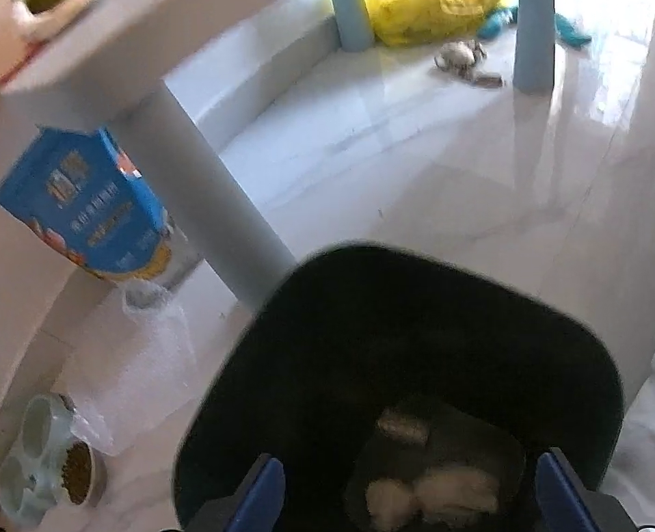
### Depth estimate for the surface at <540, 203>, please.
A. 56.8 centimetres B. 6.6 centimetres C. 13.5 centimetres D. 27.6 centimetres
A

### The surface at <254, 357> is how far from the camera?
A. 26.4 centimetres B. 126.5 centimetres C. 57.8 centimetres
A

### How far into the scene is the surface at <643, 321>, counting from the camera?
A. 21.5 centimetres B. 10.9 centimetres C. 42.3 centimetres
C

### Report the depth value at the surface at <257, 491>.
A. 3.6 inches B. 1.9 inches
A

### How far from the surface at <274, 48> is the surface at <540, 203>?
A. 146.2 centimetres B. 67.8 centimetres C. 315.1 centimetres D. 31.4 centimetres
B

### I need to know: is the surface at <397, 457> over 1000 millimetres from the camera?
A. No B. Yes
A

